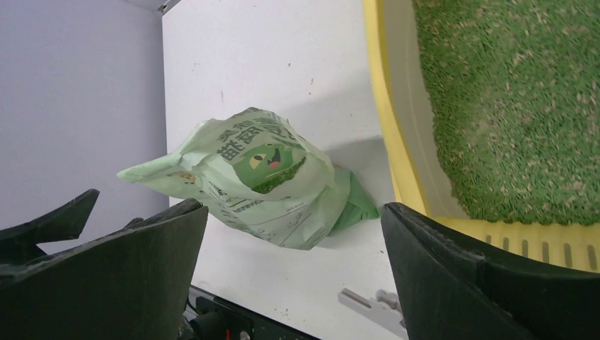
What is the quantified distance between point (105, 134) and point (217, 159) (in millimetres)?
640

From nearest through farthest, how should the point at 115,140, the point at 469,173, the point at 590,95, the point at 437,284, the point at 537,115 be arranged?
the point at 437,284, the point at 590,95, the point at 537,115, the point at 469,173, the point at 115,140

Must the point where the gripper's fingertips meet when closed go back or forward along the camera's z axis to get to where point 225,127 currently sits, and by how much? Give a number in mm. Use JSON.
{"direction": "forward", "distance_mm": 120}

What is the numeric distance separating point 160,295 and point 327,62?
0.413 meters

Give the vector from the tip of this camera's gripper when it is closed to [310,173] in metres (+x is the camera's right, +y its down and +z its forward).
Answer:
(0.014, -0.014, 0.124)

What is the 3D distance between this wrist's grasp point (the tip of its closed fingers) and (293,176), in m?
0.100

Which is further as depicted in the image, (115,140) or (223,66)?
(115,140)

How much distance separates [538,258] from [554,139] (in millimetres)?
113

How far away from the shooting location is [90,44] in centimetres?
73.8

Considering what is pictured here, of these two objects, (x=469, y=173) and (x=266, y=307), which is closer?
(x=469, y=173)

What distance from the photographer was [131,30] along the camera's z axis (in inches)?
31.97

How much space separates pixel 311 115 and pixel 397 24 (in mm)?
187

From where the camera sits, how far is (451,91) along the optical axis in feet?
1.070

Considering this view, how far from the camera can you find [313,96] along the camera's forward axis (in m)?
0.472

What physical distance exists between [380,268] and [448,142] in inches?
7.23

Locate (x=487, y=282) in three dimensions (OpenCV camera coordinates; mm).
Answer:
(43, 26, 69)

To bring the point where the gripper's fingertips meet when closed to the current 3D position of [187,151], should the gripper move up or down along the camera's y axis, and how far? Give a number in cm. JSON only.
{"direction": "up", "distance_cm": 3.4}

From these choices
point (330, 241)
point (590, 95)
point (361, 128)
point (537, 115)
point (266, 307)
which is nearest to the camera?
point (590, 95)

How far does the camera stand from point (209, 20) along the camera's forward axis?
66.4 cm

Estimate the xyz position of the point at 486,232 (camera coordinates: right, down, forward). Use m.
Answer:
(0.154, 0.052, 0.247)

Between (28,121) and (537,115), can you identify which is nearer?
(537,115)

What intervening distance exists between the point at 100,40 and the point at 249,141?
2.405 feet

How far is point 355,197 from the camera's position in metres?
0.398

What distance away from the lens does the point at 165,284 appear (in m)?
0.105

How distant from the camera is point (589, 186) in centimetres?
24.6

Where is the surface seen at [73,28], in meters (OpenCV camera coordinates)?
(-0.530, -0.331, 0.714)

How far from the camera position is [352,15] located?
1.381 ft
